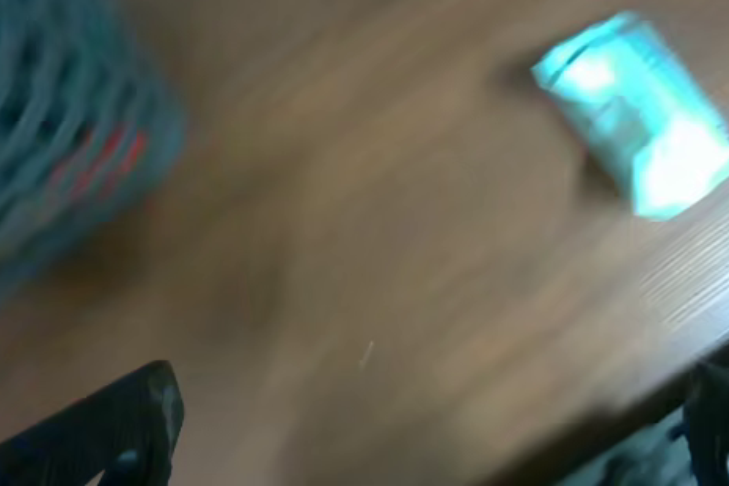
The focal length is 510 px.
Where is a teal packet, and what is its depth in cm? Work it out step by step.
Position in the image: (643, 115)
Edge pixels: (581, 33), (703, 197)
Span in the image = sqrt((703 - 581)^2 + (197 - 33)^2) = 204 px
Physical span: about 11.7 cm
Depth = focal length * physical span / span in the image = 510 * 11.7 / 204 = 29.2 cm
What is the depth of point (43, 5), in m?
0.251
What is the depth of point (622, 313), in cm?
31.6
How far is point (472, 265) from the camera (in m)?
0.334
